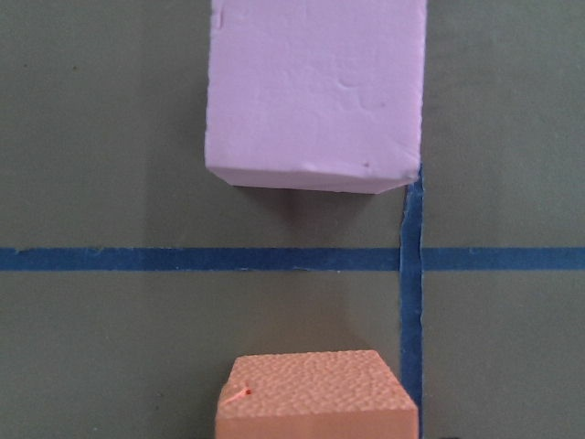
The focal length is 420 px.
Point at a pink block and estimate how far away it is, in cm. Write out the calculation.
Location: (315, 101)
Edges: (208, 88), (421, 97)
Apparent size = sqrt((421 - 208)**2 + (97 - 88)**2) = 213 px
Real size ~ 6.1 cm
Distance = focal length * real size / apparent size = 420 * 6.1 / 213 = 12.0 cm
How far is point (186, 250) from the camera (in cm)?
17.9
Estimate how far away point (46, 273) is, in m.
0.178
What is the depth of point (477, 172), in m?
0.181
